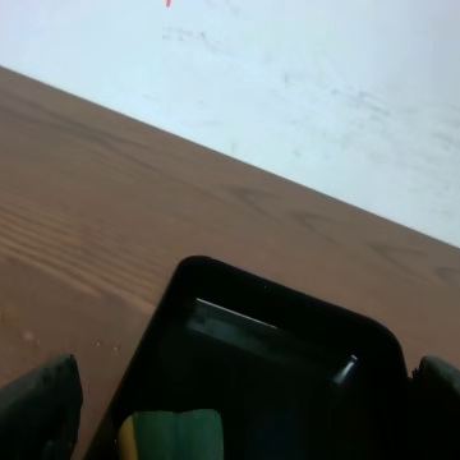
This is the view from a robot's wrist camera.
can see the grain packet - No.
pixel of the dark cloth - No dark cloth in view.
the sponge at (170,436) offset above or below gripper aim (wrist camera) - Down: 124 mm.
